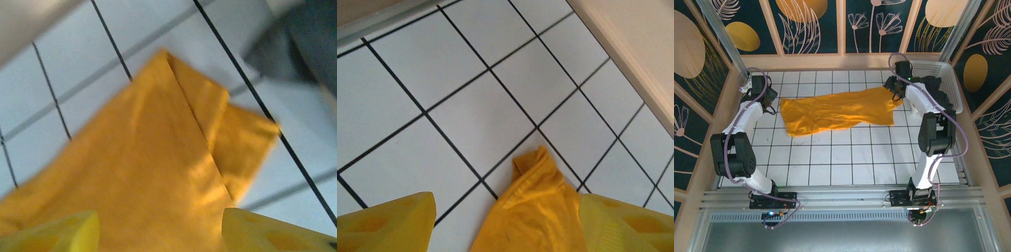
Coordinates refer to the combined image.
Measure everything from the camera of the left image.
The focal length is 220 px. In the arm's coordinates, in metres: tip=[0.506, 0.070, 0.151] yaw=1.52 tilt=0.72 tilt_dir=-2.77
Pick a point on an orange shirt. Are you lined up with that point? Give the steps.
Orange shirt: at (155, 170)
Where the gripper would land if lowered vertically: (205, 197)
Gap right in the image ≈ -0.047 m
Gap up in the image ≈ 0.027 m
Image right, in the arm's axes = (cos(yaw), sin(yaw)) = (cos(1.52), sin(1.52)) = (0.051, 0.999)
Image up, in the arm's axes = (-sin(yaw), cos(yaw)) = (-0.999, 0.051)
Move = gap right * image right + gap up * image up = -0.047 * (0.051, 0.999) + 0.027 * (-0.999, 0.051) = (-0.029, -0.046) m
New position = tip + move = (0.506, 0.070) + (-0.029, -0.046) = (0.477, 0.024) m
Length of the move = sqrt((-0.029)^2 + (-0.046)^2) = 0.054 m
Lined up (within 0.02 m)? 0.054 >= 0.02, so no
